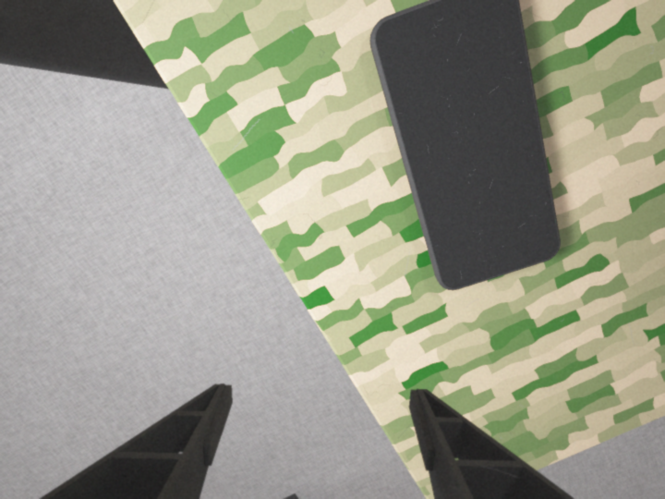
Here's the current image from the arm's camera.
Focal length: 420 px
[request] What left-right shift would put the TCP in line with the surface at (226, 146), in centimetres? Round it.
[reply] left 5
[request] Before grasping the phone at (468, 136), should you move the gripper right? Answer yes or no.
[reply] Yes
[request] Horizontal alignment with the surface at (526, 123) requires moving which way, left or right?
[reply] right
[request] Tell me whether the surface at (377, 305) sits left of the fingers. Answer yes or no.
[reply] No
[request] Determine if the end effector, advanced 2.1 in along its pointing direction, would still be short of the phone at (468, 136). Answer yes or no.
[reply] Yes
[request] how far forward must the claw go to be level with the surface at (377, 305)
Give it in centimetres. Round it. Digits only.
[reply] 13
